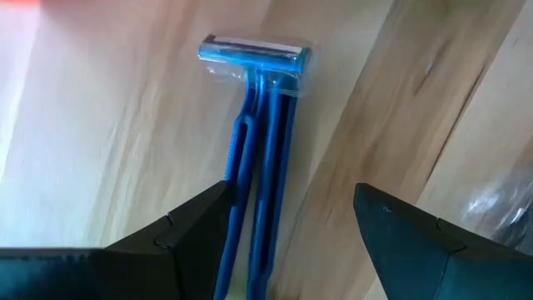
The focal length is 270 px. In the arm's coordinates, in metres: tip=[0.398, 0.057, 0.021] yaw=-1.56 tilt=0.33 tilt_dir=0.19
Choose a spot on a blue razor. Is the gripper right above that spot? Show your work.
Blue razor: pixel (272, 62)
Where the gripper would land: (292, 196)
Error right in the picture ≈ -0.007 m
Error up in the picture ≈ 0.051 m
Picture right, in the arm's axes = (cos(yaw), sin(yaw)) = (cos(-1.56), sin(-1.56)) = (0.011, -1.000)
Picture up, in the arm's axes = (-sin(yaw), cos(yaw)) = (1.000, 0.011)
Move = error right * picture right + error up * picture up = -0.007 * (0.011, -1.000) + 0.051 * (1.000, 0.011) = (0.051, 0.008) m
Goal = tip + move = (0.398, 0.057) + (0.051, 0.008) = (0.449, 0.065) m
Distance to move = sqrt(0.051^2 + 0.008^2) = 0.052 m
Lined up (within 0.02 m)? 0.052 >= 0.02, so no
